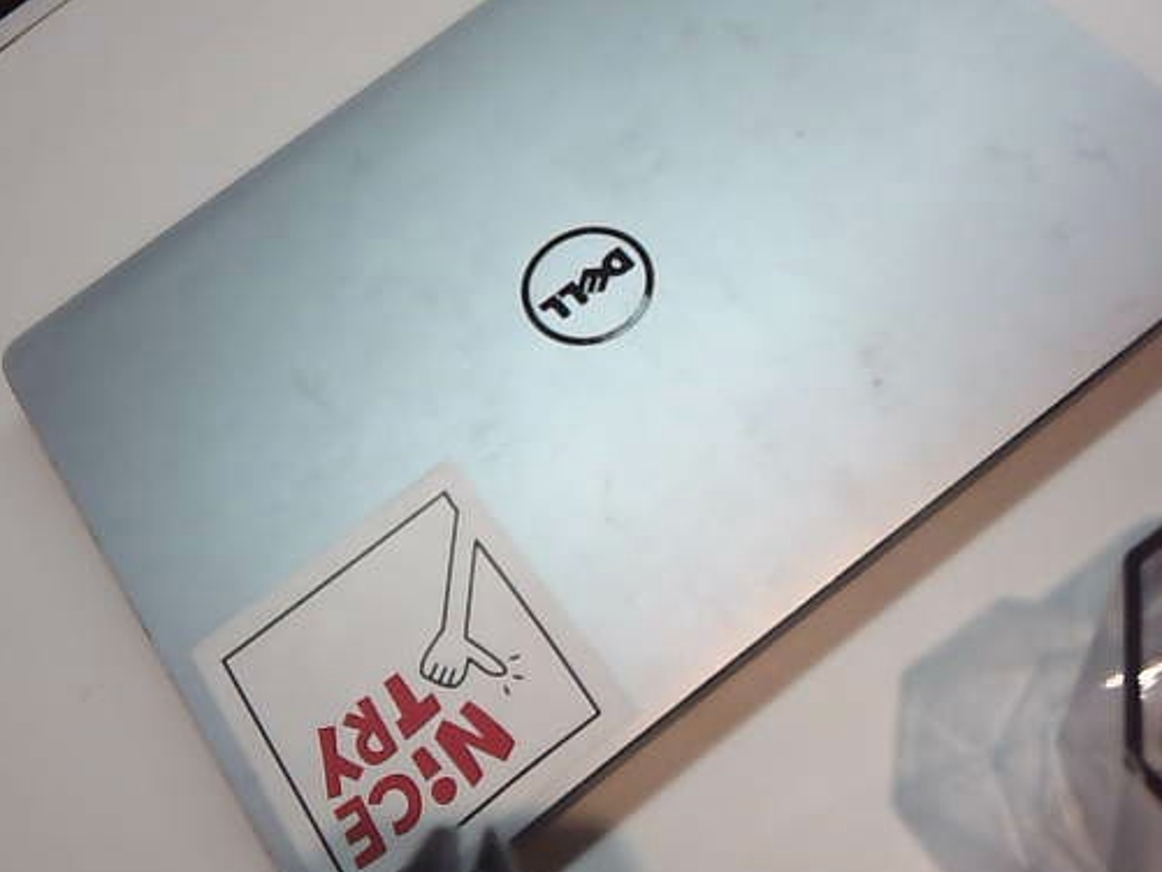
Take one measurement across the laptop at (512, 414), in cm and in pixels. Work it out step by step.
True span ≈ 32.2 cm
Endpoints: (167, 662), (1064, 19)
Span in pixels = √((1064 - 167)² + (662 - 19)²) = 1104 px
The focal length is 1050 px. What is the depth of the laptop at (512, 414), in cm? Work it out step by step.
Depth = focal length · true span / span in pixels = 1050 · 32.2 / 1104 = 30.6 cm
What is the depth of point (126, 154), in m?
0.40
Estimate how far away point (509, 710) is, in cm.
27.3
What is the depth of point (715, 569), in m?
0.28
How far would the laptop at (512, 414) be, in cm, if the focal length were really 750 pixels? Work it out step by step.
Depth = focal length · true span / span in pixels = 750 · 32.2 / 1104 = 21.9 cm
